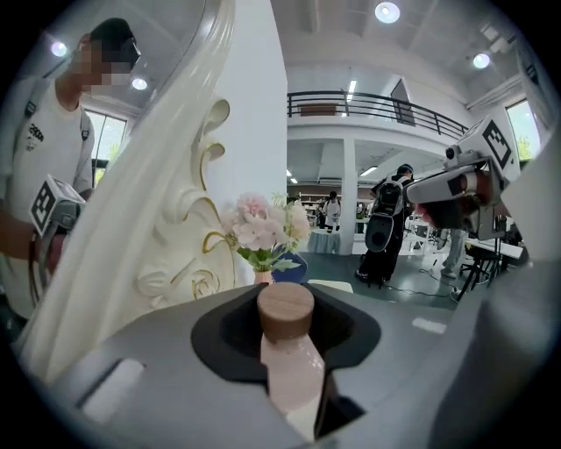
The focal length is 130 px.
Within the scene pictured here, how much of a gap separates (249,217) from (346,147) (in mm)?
2849

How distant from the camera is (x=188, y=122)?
89mm

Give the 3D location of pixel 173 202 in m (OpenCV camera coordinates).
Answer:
(-0.092, -0.018, 0.095)

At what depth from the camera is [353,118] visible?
6.781 feet

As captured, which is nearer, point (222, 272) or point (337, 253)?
point (222, 272)

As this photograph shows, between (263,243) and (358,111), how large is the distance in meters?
3.690

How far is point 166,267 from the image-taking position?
88 millimetres

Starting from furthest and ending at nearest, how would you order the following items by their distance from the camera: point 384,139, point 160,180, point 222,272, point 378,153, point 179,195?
1. point 378,153
2. point 384,139
3. point 222,272
4. point 179,195
5. point 160,180

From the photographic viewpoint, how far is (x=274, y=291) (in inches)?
3.69

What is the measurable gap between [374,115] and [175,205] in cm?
389.7

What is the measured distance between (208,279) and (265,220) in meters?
0.101

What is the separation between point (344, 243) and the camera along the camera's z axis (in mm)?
2575

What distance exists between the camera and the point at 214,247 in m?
0.154

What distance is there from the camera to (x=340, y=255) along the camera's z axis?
8.462ft

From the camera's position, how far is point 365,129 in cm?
209.2

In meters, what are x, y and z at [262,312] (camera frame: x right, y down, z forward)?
(-0.014, 0.065, 0.085)

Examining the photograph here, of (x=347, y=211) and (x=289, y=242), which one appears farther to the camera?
(x=347, y=211)
